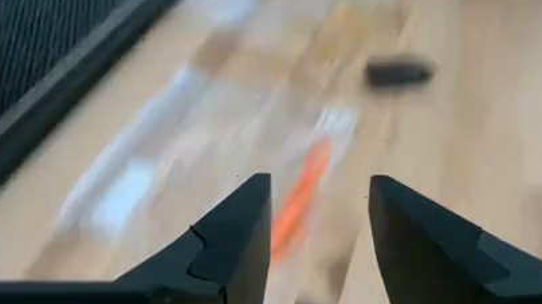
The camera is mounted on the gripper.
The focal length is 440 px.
### depth of the spot at (51,164)
[centimetres] Answer in JSON.
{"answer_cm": 30.6}

### Is the spot at (340,50) less than 100 centimetres out from the lens? Answer in JSON.
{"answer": true}

### Could you check which is nearer to the camera, the spot at (380,197) or the spot at (493,173)? Answer in JSON.
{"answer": "spot at (380,197)"}

### Tell me which of the spot at (180,177) and the spot at (450,248) sits nearer to the lens. Answer in JSON.
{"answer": "spot at (450,248)"}

